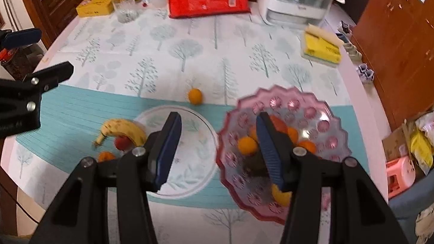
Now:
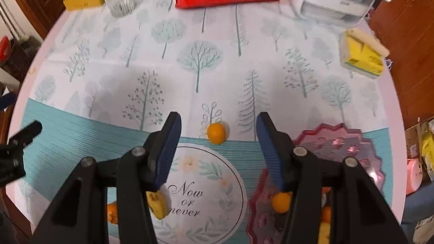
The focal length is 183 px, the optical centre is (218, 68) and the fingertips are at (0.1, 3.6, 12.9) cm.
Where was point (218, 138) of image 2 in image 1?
[196, 100]
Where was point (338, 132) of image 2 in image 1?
[291, 94]
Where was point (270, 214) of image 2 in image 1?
[237, 156]
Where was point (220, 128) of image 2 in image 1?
[198, 93]
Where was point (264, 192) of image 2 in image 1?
[230, 134]
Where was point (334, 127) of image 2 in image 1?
[287, 89]
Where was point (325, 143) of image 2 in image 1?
[282, 103]
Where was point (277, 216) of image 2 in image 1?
[244, 159]
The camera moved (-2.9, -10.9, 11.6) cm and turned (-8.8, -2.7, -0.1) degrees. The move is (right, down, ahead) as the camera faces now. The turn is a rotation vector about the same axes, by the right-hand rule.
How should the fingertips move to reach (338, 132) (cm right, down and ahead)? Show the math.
Match in image 1: (291, 94)
Lens distortion: too large to triangulate
Estimated depth ≈ 24.7 cm
Right of the camera ≈ 20.4 cm
Down from the camera ≈ 10.9 cm
Offset = (right, down, depth) − fingertips = (20.4, 10.9, 24.7) − (0.1, 3.6, 12.9) = (20.3, 7.3, 11.8) cm
Between the fingers? no
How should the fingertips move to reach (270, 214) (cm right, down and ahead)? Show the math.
Match in image 1: (237, 156)
Lens distortion: too large to triangulate
Estimated depth ≈ 20.3 cm
Right of the camera ≈ 7.9 cm
Down from the camera ≈ 22.2 cm
Offset = (right, down, depth) − fingertips = (7.9, 22.2, 20.3) − (0.1, 3.6, 12.9) = (7.8, 18.6, 7.4) cm
Between the fingers? no
